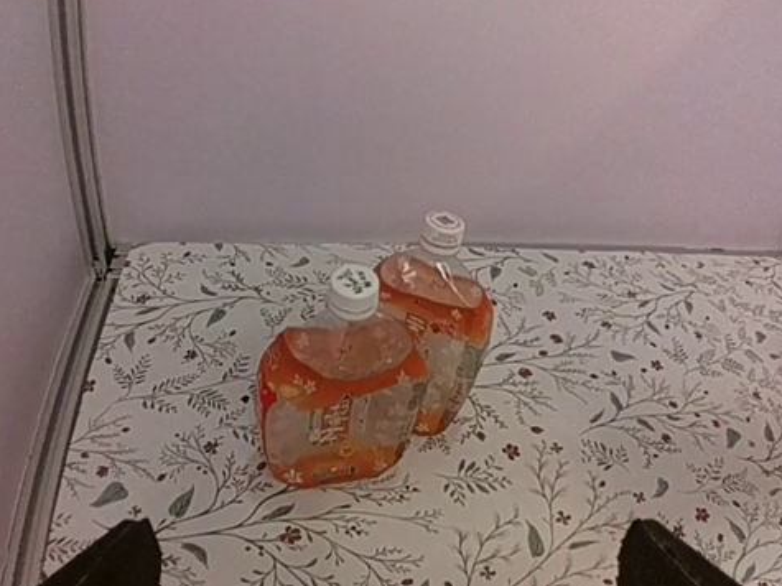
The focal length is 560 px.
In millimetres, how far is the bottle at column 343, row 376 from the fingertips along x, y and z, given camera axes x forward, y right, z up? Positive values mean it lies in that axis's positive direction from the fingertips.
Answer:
(254, -28, -12)
